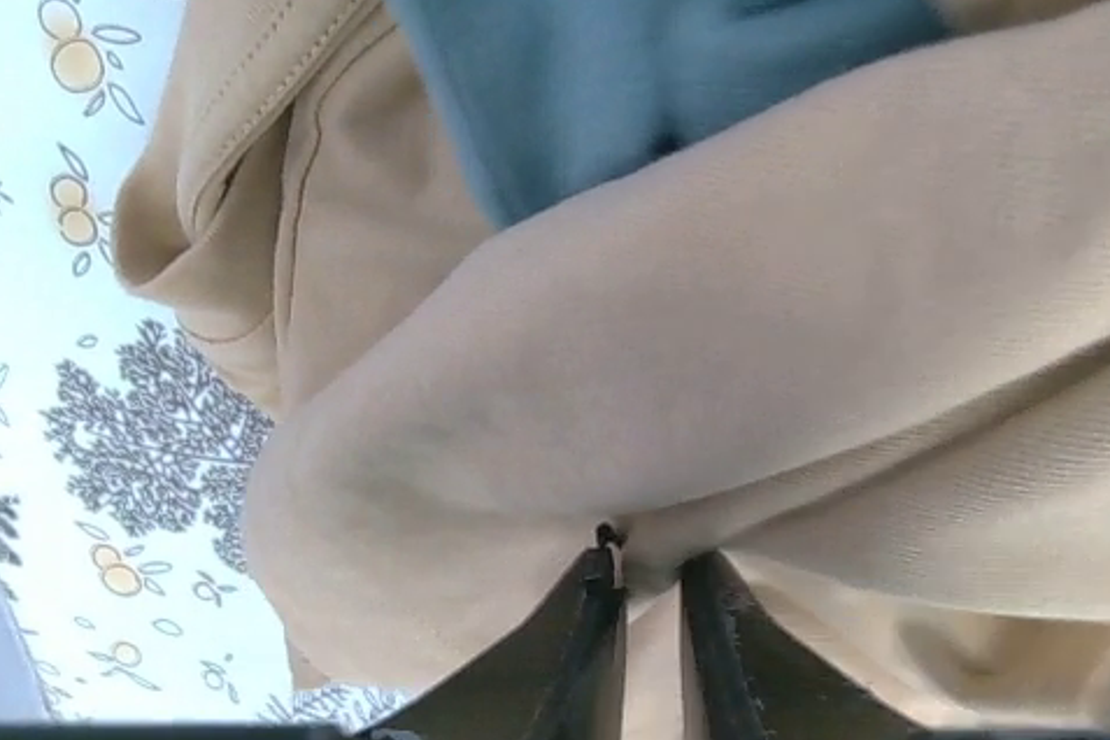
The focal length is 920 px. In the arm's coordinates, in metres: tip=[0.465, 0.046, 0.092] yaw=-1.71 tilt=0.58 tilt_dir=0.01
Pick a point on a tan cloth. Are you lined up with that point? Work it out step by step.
Tan cloth: at (1006, 343)
Spot straight below the gripper: (651, 568)
Error right in the picture ≈ 0.046 m
Error up in the picture ≈ 0.043 m
Picture right, in the arm's axes = (cos(yaw), sin(yaw)) = (cos(-1.71), sin(-1.71)) = (-0.139, -0.990)
Picture up, in the arm's axes = (-sin(yaw), cos(yaw)) = (0.990, -0.139)
Move = error right × picture right + error up × picture up = 0.046 × (-0.139, -0.990) + 0.043 × (0.990, -0.139) = (0.036, -0.052) m
Goal = tip + move = (0.465, 0.046) + (0.036, -0.052) = (0.501, -0.006) m
Length of the move = √(0.036² + (-0.052)²) = 0.063 m
Lined up (within 0.02 m)? 0.063 ≥ 0.02, so no
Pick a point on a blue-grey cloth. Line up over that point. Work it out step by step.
Blue-grey cloth: at (592, 31)
Spot straight below the gripper: (651, 568)
Error right in the picture ≈ -0.011 m
Error up in the picture ≈ 0.083 m
Picture right, in the arm's axes = (cos(yaw), sin(yaw)) = (cos(-1.71), sin(-1.71)) = (-0.139, -0.990)
Picture up, in the arm's axes = (-sin(yaw), cos(yaw)) = (0.990, -0.139)
Move = error right × picture right + error up × picture up = -0.011 × (-0.139, -0.990) + 0.083 × (0.990, -0.139) = (0.084, -0.001) m
Goal = tip + move = (0.465, 0.046) + (0.084, -0.001) = (0.549, 0.045) m
Length of the move = √(0.084² + (-0.001)²) = 0.084 m
Lined up already (within 0.02 m)? 0.084 ≥ 0.02, so no
